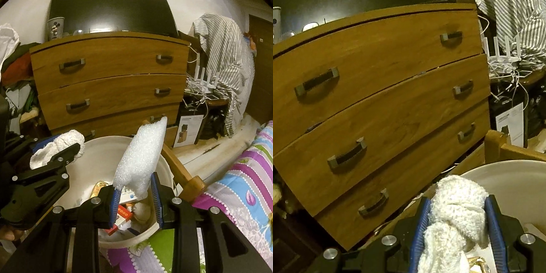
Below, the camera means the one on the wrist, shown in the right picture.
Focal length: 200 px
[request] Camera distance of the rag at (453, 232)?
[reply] 0.086 m
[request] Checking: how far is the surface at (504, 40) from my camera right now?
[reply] 1.029 m
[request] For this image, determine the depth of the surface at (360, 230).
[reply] 0.526 m
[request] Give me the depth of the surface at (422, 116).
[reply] 0.569 m
